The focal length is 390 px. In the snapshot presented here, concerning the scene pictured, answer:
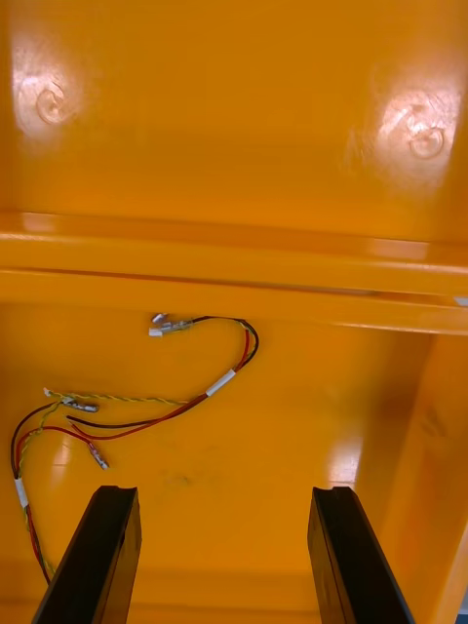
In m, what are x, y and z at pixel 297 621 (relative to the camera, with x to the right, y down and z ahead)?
(0.060, 0.258, 0.317)

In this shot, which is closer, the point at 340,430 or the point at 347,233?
the point at 347,233

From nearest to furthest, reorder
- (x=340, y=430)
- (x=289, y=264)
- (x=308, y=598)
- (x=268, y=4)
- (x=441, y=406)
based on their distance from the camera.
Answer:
(x=289, y=264) → (x=268, y=4) → (x=441, y=406) → (x=340, y=430) → (x=308, y=598)

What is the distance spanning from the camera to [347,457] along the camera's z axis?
276mm

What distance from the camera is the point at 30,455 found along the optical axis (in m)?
0.266

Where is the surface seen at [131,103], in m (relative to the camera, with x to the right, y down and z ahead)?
(-0.051, -0.112, 0.206)

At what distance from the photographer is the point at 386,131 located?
214mm

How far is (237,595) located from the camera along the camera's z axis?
1.016ft

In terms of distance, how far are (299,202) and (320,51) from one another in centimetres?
7.8

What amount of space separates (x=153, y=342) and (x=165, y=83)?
0.148m

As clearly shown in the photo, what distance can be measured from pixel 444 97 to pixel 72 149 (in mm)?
207

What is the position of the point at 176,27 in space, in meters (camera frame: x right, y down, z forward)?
(-0.025, -0.147, 0.197)

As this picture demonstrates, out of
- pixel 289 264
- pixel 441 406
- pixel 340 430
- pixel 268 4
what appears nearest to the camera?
pixel 289 264

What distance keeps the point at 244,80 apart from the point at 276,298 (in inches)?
4.84

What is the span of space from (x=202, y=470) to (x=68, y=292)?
0.169m

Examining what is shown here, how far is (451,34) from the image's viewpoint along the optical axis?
0.663 ft

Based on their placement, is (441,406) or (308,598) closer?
(441,406)

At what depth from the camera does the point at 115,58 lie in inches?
7.85

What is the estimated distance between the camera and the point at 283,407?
26.2 centimetres

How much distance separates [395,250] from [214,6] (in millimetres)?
156

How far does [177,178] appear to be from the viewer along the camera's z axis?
0.217 metres

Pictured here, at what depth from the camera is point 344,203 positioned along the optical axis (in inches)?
8.83

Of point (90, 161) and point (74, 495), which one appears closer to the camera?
point (90, 161)
